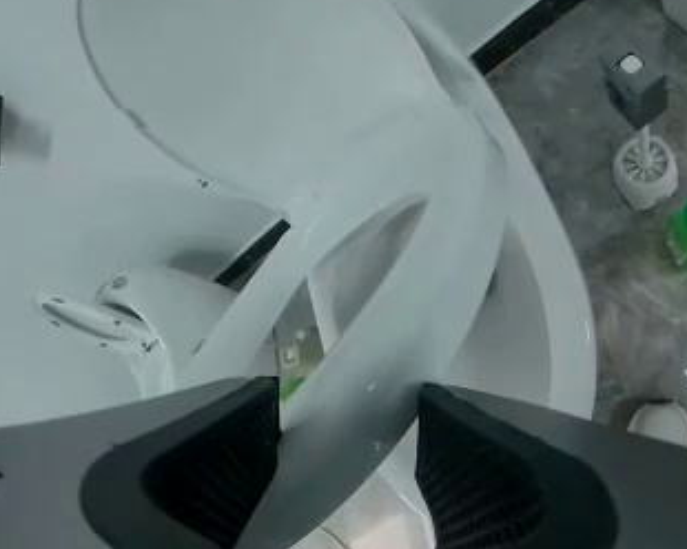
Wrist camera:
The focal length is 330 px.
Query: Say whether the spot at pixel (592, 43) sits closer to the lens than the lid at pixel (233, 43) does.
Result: No
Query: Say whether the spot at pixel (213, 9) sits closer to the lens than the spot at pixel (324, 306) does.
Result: Yes
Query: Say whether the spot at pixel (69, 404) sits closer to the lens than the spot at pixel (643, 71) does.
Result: No
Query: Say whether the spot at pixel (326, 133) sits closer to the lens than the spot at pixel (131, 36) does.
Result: No
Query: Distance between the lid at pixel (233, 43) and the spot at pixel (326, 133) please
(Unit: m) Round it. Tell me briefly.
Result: Roughly 0.17 m in a straight line.
